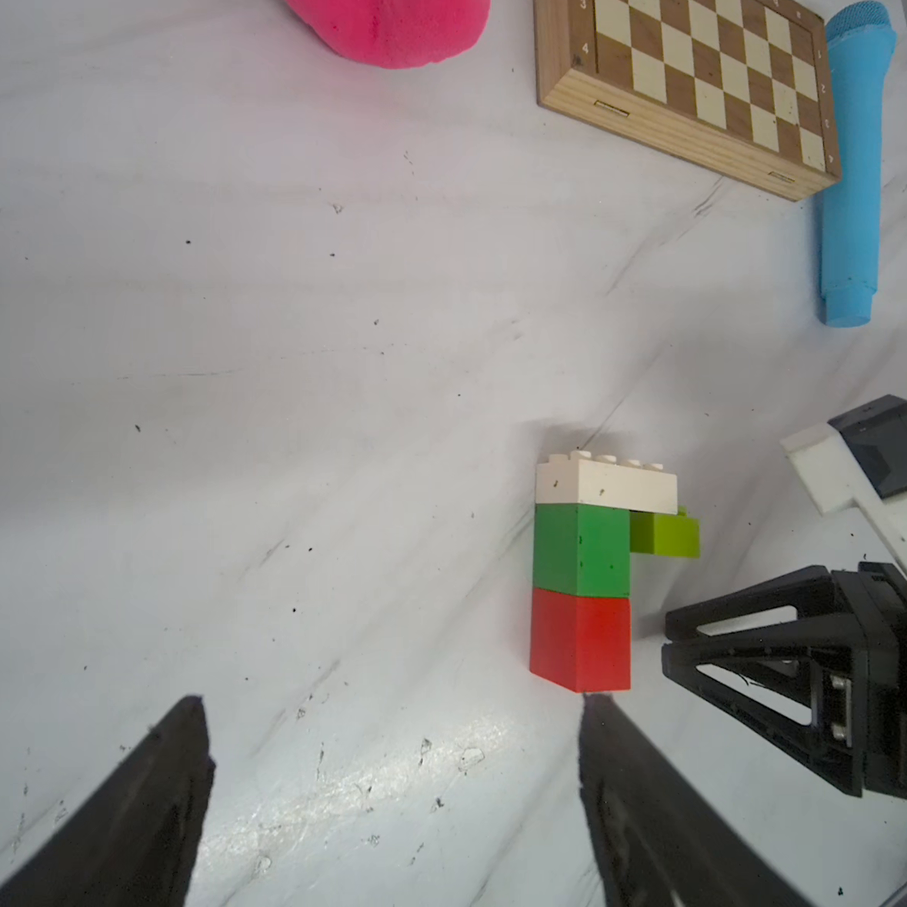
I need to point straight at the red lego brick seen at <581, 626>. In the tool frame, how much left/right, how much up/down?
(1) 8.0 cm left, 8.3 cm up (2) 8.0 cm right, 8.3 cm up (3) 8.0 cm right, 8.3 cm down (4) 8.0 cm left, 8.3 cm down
(3) 8.0 cm right, 8.3 cm down

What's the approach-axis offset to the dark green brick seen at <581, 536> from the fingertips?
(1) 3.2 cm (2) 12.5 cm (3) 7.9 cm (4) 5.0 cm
(2) 12.5 cm

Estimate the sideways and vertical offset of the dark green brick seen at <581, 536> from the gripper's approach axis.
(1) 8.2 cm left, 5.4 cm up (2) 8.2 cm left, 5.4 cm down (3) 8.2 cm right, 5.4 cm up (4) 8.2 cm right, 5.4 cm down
(4) 8.2 cm right, 5.4 cm down

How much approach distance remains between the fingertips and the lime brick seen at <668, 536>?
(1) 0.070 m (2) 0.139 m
(2) 0.139 m

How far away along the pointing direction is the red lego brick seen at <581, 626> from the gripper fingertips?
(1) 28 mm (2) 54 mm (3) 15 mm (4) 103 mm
(4) 103 mm

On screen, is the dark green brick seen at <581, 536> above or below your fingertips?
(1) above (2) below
(1) above

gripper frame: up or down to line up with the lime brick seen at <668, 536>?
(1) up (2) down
(2) down

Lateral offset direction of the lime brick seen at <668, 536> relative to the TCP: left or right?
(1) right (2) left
(1) right

